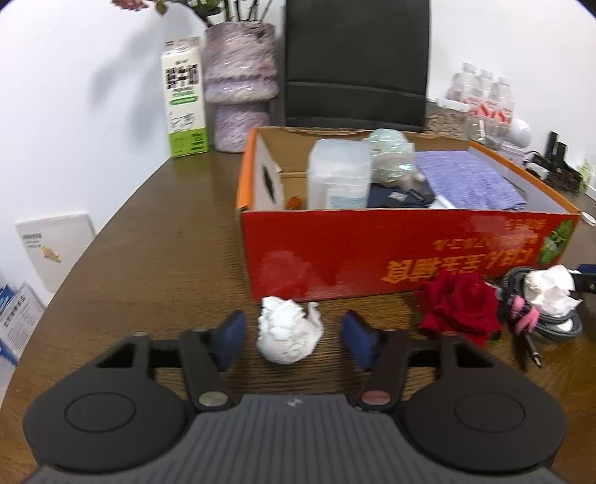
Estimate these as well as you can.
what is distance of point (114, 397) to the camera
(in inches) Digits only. 2.0
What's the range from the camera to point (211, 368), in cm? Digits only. 7.2
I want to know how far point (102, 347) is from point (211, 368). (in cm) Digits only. 13.5
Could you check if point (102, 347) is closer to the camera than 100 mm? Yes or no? no
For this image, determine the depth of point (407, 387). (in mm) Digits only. 130
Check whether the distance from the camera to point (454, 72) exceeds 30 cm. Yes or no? yes
